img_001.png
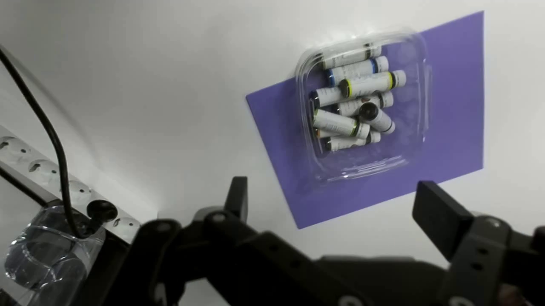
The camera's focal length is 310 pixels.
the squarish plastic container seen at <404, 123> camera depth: 46.7 centimetres.
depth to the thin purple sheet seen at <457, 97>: 46.0 centimetres.
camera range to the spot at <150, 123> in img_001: 42.1 centimetres.
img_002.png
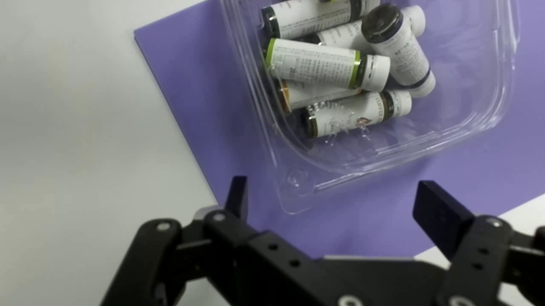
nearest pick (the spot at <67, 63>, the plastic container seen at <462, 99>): The spot at <67, 63>.
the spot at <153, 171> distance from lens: 23.0 centimetres.
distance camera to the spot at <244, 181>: 14.8 centimetres.
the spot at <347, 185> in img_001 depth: 51.1 centimetres.
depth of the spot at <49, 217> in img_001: 42.2 centimetres.
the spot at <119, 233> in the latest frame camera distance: 23.7 centimetres.
